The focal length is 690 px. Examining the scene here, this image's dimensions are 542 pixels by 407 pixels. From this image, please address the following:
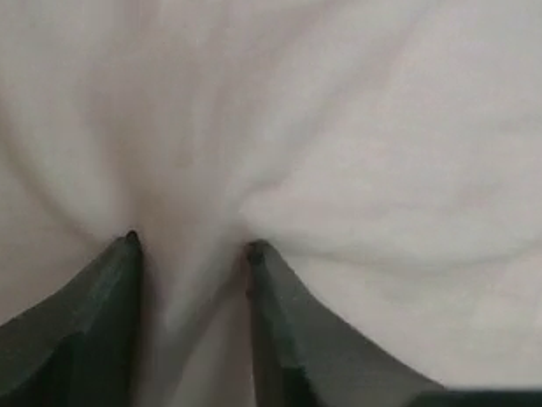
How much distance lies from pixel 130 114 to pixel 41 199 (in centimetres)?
3.0

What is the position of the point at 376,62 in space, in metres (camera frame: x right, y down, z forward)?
(0.025, -0.034, 0.166)

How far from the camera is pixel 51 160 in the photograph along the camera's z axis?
0.158 metres

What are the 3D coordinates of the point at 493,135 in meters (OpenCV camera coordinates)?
(0.057, -0.018, 0.182)

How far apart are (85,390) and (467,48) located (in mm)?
135

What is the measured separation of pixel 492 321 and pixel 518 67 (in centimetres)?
6.8

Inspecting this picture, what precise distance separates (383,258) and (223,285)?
0.127 feet

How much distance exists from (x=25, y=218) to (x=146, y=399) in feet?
0.170

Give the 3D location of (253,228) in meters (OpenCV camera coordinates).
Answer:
(-0.004, 0.005, 0.153)

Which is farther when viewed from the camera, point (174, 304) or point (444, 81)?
point (444, 81)

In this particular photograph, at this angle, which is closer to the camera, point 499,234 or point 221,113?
point 221,113

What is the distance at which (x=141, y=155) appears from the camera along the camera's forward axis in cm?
15.7

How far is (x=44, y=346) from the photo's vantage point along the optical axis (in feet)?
0.283

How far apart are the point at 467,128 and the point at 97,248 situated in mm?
97

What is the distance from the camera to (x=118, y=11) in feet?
0.520

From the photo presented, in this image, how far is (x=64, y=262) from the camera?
162 millimetres

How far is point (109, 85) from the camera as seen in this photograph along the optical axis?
159mm

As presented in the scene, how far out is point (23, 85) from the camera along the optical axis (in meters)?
0.158

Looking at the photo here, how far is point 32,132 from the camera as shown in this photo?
0.518 feet

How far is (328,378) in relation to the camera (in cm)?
7.9
